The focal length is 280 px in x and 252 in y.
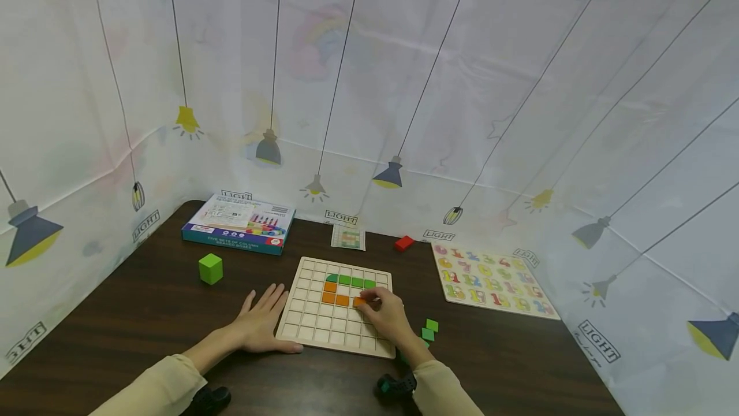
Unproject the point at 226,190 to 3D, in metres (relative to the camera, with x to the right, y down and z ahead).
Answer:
(-0.370, -0.058, 0.789)

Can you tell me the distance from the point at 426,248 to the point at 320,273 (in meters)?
0.33

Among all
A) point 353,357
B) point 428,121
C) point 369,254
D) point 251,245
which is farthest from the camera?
point 369,254

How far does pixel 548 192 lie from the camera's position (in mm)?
706

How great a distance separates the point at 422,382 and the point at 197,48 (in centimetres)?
76.2

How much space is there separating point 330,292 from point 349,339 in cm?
11.7

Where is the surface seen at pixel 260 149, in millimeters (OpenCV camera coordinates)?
(-241, -160, 693)

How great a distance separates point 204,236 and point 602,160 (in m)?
0.93

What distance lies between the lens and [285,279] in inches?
24.52

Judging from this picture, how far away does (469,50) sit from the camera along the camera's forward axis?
1.712 ft

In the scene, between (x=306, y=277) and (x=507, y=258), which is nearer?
(x=306, y=277)

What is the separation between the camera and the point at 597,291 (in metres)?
0.64

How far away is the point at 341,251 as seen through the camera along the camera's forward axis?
2.425 feet

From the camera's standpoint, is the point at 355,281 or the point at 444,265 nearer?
the point at 355,281

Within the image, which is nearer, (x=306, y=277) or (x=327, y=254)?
(x=306, y=277)

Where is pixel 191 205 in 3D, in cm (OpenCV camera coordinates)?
(-46.8, -1.2, 79.0)

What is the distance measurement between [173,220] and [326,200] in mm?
393

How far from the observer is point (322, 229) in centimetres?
80.9

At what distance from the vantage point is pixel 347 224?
826mm

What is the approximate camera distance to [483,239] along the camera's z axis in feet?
2.73

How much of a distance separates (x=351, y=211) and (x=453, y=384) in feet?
1.61

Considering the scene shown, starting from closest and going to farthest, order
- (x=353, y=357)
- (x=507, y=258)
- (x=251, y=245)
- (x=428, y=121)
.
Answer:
(x=353, y=357), (x=428, y=121), (x=251, y=245), (x=507, y=258)

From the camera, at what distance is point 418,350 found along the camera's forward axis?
47.2 centimetres
